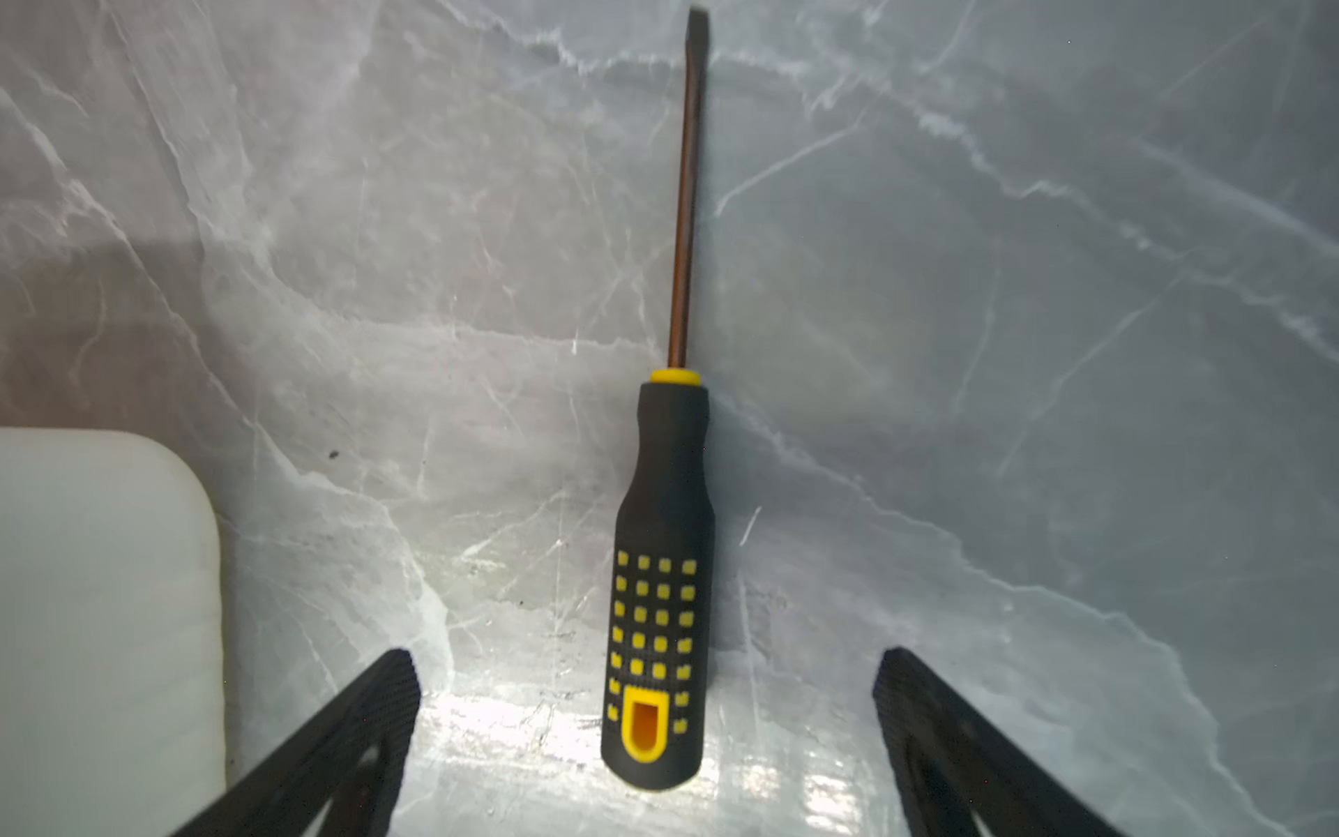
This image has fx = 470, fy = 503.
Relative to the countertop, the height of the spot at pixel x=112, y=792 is 4.0cm.
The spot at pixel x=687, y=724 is 2.6cm above the countertop.
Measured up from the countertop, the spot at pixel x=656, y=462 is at 1.8cm.
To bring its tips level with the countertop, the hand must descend 4.2cm.
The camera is 13.5cm above the countertop.
